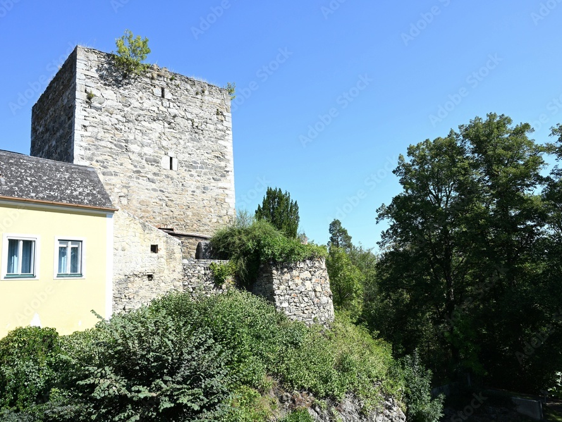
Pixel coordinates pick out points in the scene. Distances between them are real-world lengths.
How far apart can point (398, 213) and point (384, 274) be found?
3694 mm

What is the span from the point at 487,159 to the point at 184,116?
45.8 feet

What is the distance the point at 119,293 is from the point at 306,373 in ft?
17.5

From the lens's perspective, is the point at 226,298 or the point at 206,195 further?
the point at 206,195

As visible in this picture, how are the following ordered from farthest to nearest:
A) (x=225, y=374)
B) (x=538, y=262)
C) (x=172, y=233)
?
(x=538, y=262) > (x=172, y=233) > (x=225, y=374)

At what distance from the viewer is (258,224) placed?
1364cm

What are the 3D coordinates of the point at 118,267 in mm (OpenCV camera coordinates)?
(-4333, 1522, 10575)

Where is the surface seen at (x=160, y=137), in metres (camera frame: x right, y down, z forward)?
(-4.45, -2.72, 14.67)

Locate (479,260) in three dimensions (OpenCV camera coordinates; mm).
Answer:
(9020, 2242, 17496)

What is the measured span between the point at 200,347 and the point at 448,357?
16.4 meters

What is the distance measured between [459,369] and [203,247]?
41.8 feet

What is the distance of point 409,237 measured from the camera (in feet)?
66.1

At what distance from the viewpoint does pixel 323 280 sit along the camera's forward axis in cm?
1413

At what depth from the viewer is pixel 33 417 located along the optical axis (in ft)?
23.1

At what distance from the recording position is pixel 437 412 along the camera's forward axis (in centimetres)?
1261

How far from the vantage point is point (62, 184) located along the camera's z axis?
10.1m

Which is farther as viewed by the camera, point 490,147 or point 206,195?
point 490,147

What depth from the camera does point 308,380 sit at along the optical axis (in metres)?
9.78

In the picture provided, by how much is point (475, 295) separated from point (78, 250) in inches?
684

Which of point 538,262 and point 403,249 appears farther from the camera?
point 403,249

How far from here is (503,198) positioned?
55.8 ft

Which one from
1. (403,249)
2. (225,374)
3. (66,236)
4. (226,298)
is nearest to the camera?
(225,374)

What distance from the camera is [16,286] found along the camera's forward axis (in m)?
8.58
